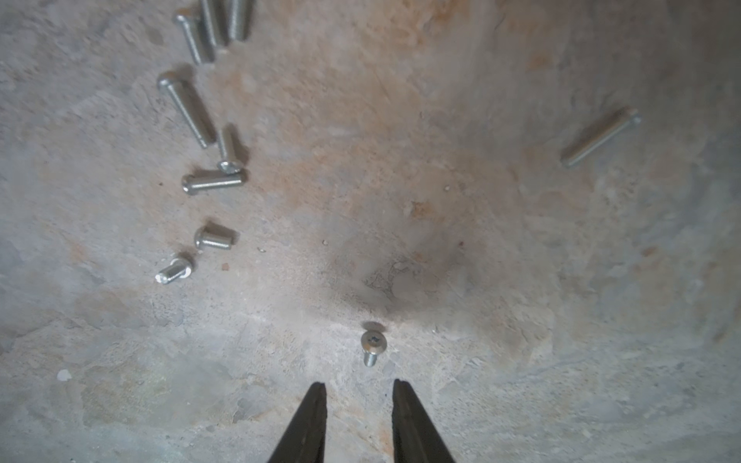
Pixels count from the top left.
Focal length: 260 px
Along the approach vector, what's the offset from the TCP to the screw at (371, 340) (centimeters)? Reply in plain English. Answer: For the fingertips to be even with the screw at (371, 340), the arm must advance 2.9 centimeters.
